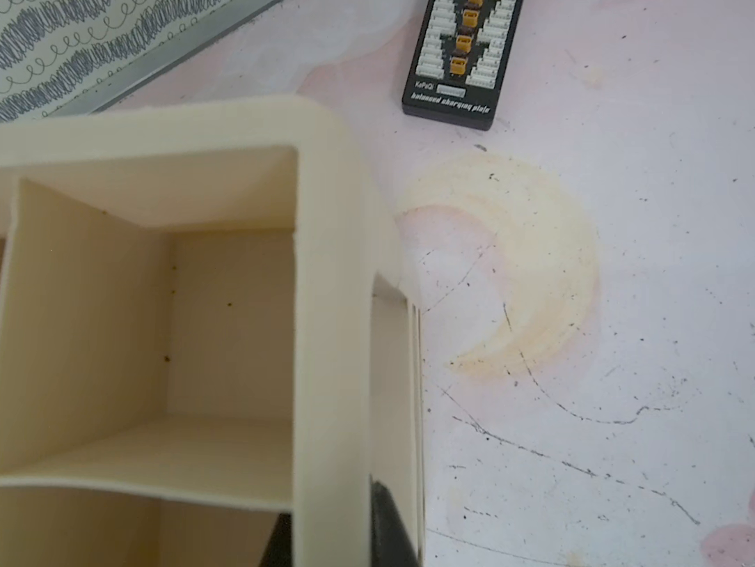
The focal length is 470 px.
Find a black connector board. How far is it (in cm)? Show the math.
Location: (456, 77)
Opposite edges: (426, 10), (514, 32)
Size in the image = sqrt((514 - 426)^2 + (32 - 10)^2) = 91 px
Real size: about 6.6 cm
Depth = focal length * real size / size in the image = 470 * 6.6 / 91 = 34.1 cm
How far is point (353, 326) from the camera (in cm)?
7.1
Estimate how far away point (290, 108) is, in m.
0.08
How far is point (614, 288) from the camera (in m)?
0.32
